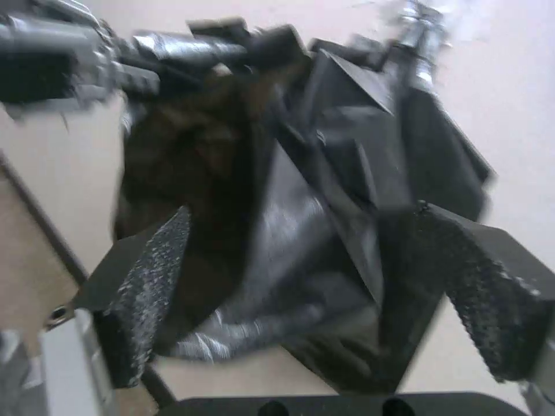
| depth to the spot at column 79, row 276 | 26.5 in |
| depth of the spot at column 93, row 118 | 20.3 in |
| true distance the spot at column 79, row 276 to the spot at column 93, row 118 | 12.9 in |
